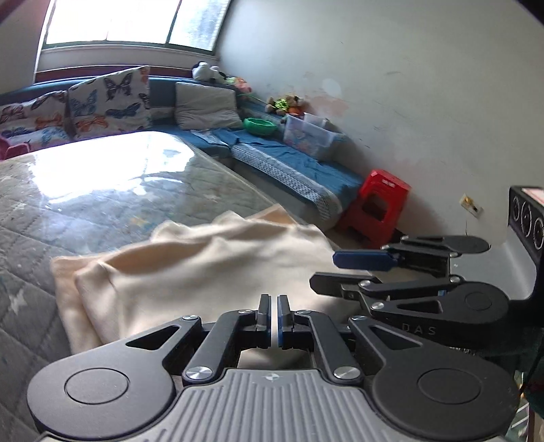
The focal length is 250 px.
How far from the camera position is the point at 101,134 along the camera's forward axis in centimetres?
119.9

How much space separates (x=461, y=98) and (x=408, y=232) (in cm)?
110.1

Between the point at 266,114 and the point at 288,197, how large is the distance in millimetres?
985

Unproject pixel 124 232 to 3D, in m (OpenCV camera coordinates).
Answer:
(-0.152, -0.007, 0.226)

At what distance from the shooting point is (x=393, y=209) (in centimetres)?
145.7

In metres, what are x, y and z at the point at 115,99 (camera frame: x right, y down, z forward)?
(-1.015, -0.899, 1.194)

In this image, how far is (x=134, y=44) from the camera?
154.3 cm

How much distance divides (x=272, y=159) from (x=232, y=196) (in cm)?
120.7

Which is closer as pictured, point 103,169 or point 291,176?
point 103,169

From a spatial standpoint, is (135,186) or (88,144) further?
(88,144)

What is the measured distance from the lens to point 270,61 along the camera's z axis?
1.93 metres

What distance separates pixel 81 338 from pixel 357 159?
1.97m

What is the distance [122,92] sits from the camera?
121.3cm

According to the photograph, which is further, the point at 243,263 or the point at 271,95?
the point at 271,95

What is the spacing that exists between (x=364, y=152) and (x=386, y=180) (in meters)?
0.44

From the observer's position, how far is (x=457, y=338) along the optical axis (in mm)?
97

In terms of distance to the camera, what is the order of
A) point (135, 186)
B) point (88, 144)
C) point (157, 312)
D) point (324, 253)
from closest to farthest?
1. point (157, 312)
2. point (324, 253)
3. point (135, 186)
4. point (88, 144)

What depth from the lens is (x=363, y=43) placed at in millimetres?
1403

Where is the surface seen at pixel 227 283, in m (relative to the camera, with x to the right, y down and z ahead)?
(-0.036, 0.034, 0.197)

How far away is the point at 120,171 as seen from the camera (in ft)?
1.04

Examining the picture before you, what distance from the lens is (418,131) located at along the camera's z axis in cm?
143.3

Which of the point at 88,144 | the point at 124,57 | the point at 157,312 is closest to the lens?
the point at 157,312

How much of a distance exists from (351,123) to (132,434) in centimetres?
203.1
